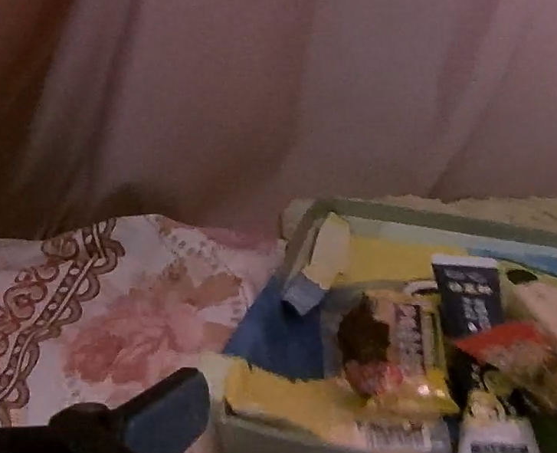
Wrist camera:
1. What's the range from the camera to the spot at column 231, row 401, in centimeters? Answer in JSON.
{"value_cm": 23}
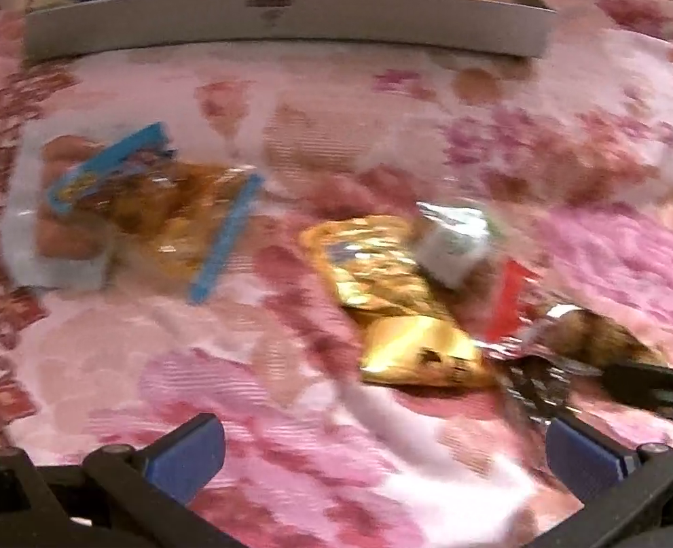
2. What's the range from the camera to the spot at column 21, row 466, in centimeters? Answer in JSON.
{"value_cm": 8}
